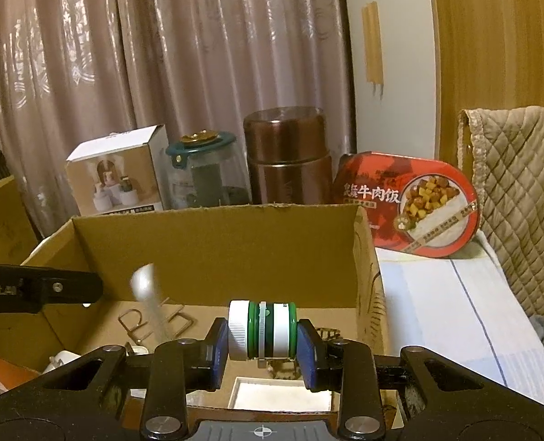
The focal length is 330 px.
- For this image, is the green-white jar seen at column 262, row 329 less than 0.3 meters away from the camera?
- yes
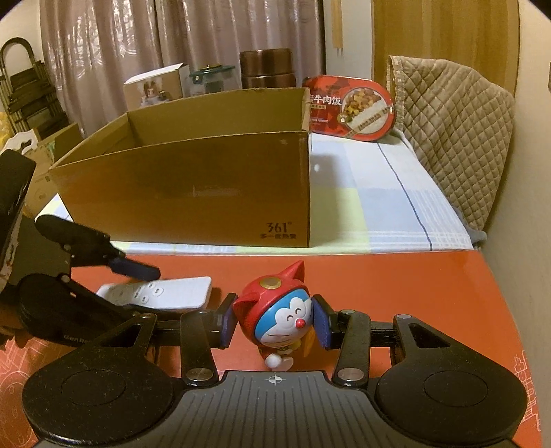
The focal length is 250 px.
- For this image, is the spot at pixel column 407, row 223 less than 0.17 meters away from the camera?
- no
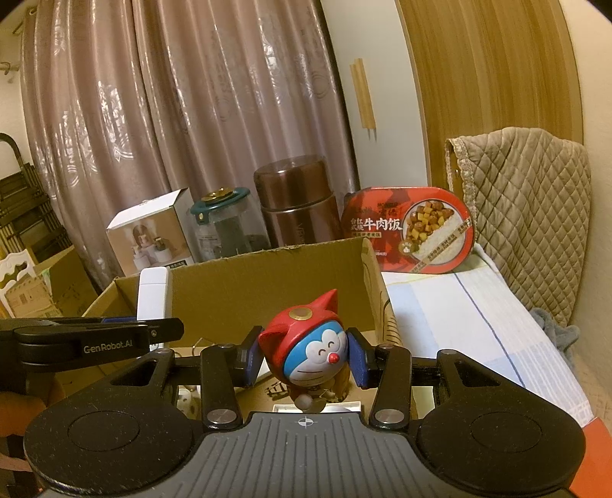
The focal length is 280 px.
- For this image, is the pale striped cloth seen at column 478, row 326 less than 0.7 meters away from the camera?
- yes
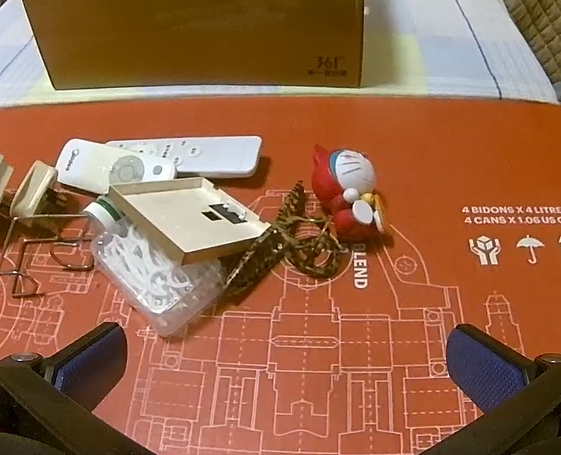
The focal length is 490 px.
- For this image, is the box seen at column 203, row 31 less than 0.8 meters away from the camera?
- yes
